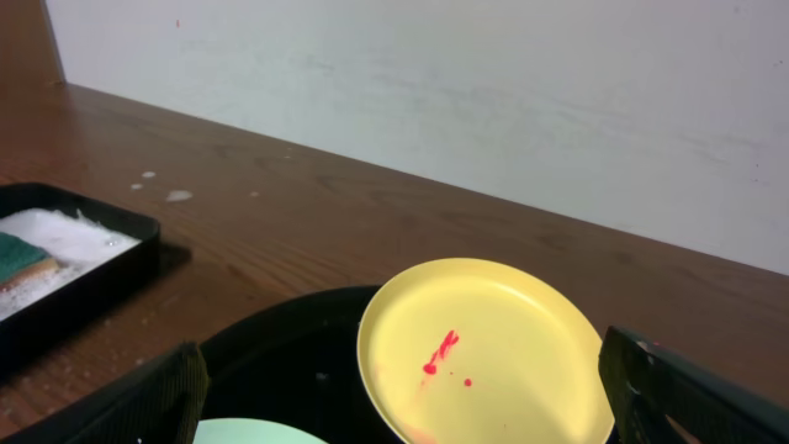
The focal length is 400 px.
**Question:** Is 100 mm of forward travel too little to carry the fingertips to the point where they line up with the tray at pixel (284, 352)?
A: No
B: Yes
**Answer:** B

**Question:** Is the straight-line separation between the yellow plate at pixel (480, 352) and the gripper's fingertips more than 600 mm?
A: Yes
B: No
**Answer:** B

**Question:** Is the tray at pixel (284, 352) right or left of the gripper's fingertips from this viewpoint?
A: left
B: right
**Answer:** A

